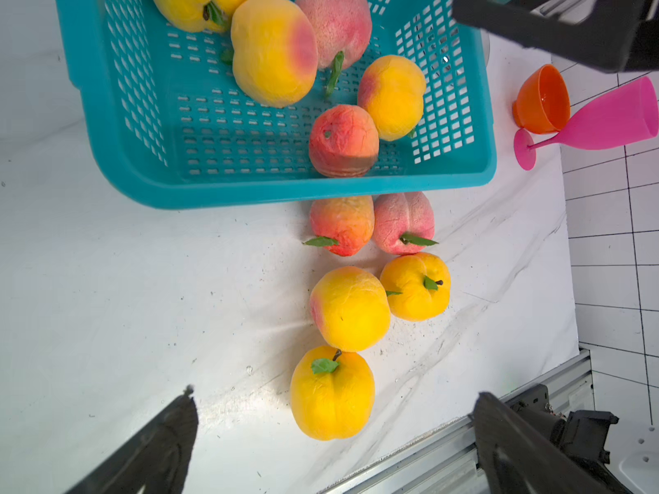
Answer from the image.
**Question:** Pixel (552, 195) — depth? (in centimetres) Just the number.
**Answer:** 57.7

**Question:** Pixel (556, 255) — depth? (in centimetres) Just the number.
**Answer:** 57.0

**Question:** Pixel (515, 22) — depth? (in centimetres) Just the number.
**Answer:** 12.4

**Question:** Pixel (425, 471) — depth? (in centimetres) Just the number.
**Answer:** 36.5

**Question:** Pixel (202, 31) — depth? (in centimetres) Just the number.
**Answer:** 24.7

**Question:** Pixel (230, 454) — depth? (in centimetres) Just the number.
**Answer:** 25.3

